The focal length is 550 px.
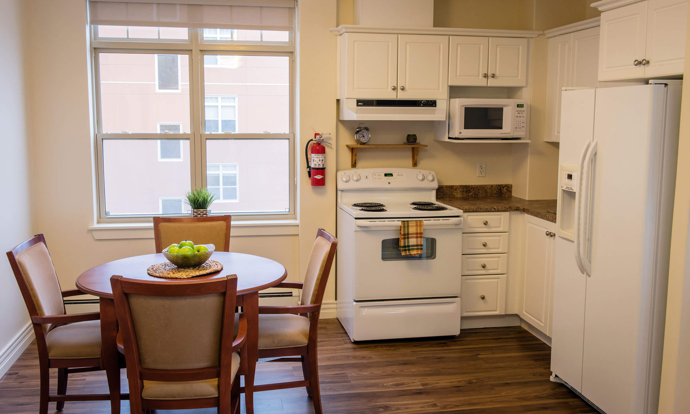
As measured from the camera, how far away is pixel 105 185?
402cm

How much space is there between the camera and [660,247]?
7.79 ft

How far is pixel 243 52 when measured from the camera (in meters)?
4.08

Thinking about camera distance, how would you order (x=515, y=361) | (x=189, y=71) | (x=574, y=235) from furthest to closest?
(x=189, y=71) > (x=515, y=361) > (x=574, y=235)

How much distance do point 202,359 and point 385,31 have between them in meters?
2.64

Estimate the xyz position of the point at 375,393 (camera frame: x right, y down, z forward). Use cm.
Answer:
(17, 101, 296)

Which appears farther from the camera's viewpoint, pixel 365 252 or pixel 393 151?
pixel 393 151

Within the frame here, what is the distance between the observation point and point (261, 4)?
397cm

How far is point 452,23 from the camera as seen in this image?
4238 millimetres

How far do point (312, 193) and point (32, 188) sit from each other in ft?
6.31

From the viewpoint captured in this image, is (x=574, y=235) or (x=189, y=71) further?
(x=189, y=71)

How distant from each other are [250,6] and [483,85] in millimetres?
1803

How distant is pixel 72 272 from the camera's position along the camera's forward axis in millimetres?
3893

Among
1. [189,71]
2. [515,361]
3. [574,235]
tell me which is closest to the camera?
[574,235]

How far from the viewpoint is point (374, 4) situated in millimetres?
3830

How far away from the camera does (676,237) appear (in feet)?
7.53

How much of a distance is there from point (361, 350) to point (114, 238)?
76.1 inches

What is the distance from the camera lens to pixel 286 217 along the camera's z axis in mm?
4262

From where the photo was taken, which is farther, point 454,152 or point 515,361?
point 454,152

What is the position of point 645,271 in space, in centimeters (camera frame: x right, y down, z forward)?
(130, 28, 237)

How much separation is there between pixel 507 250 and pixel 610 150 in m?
1.48

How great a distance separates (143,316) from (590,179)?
2.08 metres

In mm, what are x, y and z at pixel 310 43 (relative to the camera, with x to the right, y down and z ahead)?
(-247, -1168, 3904)
